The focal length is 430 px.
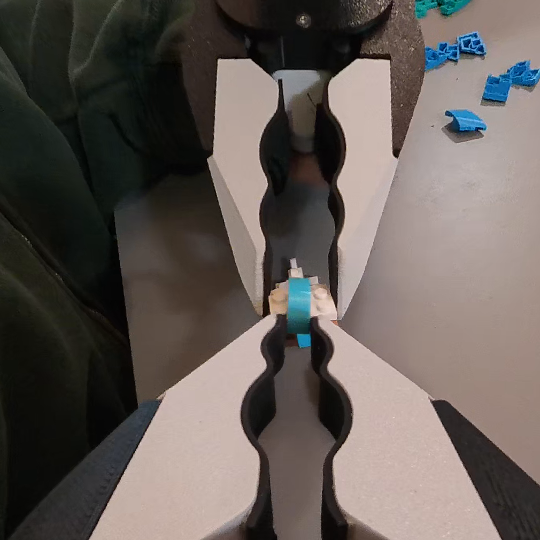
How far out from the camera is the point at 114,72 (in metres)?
0.256

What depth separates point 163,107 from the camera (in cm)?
27.7

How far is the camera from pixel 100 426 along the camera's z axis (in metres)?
0.232

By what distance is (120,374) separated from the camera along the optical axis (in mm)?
256

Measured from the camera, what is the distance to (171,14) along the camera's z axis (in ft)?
0.858

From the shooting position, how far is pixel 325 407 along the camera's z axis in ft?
0.342

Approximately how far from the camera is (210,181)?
1.047 ft

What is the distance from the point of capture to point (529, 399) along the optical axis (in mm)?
188

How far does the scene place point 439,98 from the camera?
32.7 cm
